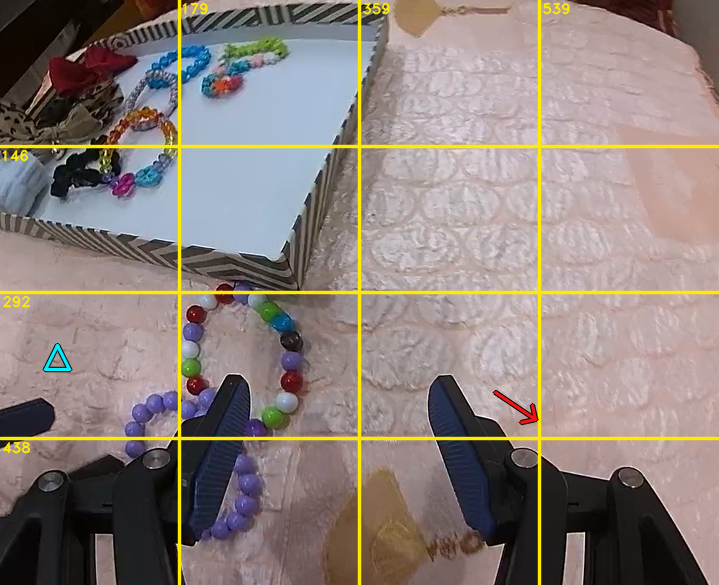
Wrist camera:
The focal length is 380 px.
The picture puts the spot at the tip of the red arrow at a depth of 146 millimetres.
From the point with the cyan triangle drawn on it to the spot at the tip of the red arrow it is 253 millimetres.
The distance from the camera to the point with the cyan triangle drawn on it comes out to 169 millimetres.
